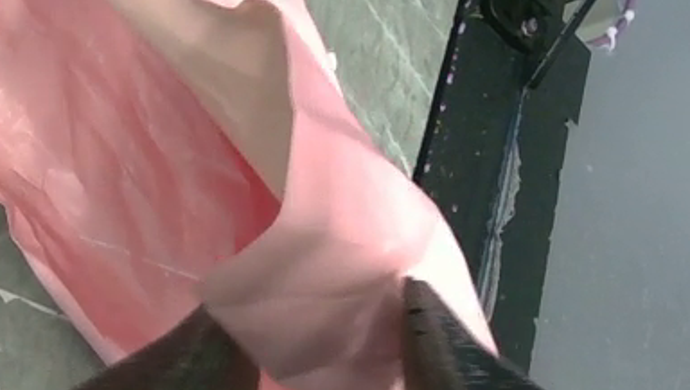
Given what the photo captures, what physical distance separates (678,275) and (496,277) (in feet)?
0.750

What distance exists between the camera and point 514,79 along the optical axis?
503 millimetres

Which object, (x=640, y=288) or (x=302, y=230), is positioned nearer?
(x=302, y=230)

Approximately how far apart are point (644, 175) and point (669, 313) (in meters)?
0.108

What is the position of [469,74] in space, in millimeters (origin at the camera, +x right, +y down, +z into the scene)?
(77, -74, 475)

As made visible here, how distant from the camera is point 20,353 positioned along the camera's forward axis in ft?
0.926

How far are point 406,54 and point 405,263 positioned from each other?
31.5cm

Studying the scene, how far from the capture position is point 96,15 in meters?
0.297

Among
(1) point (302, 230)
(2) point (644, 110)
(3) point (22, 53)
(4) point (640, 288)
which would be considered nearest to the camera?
(1) point (302, 230)

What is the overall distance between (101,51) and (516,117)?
28.2cm

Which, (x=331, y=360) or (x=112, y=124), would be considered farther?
(x=112, y=124)

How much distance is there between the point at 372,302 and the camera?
0.141 metres

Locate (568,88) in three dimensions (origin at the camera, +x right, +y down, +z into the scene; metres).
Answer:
(0.157, -0.074, 0.539)

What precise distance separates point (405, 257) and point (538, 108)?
0.390m

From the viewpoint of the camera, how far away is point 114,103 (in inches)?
11.86

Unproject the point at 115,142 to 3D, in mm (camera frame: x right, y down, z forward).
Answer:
(-89, -20, 304)

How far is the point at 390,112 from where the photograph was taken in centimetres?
42.8

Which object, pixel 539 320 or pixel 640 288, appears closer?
pixel 539 320

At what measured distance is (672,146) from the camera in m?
0.631

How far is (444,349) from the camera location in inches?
4.05

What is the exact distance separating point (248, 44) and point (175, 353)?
0.080 meters

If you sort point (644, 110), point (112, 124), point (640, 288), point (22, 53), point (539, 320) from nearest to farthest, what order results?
point (22, 53) → point (112, 124) → point (539, 320) → point (640, 288) → point (644, 110)

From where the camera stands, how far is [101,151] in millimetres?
300
